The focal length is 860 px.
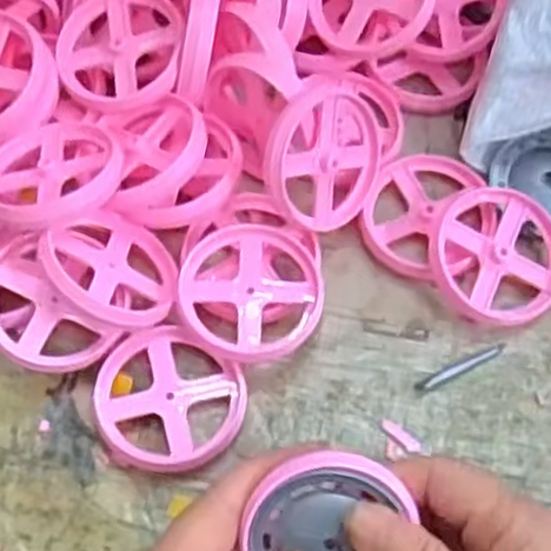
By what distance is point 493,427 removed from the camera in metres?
0.376

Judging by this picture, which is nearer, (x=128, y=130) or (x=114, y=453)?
(x=114, y=453)

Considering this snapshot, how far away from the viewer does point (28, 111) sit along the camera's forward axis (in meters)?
0.399

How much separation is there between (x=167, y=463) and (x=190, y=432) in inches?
0.65

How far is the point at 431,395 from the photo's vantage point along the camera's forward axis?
0.383 meters

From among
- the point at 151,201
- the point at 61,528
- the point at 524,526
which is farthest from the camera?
the point at 151,201

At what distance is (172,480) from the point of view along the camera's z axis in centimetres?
36.4

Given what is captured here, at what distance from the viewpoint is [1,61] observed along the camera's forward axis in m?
0.416

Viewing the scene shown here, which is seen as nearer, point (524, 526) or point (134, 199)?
point (524, 526)

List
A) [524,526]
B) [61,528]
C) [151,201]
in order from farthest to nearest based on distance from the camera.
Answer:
[151,201] → [61,528] → [524,526]

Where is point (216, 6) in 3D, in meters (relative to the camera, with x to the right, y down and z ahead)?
(-0.028, -0.125, 0.404)

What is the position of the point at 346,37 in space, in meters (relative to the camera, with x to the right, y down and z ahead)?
(0.036, -0.120, 0.434)

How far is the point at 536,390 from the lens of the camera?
1.260ft

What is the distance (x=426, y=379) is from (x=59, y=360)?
16.5cm

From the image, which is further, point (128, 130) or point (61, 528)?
point (128, 130)

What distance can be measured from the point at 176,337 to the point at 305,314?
0.195ft

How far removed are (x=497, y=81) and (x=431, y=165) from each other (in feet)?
0.165

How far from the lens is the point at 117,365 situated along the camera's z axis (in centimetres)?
37.9

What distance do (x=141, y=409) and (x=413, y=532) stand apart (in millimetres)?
137

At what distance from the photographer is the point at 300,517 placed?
12.03 inches

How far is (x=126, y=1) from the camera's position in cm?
42.6

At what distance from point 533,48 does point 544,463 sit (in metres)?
0.198

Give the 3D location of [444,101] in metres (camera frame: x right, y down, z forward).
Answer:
(0.088, -0.090, 0.446)
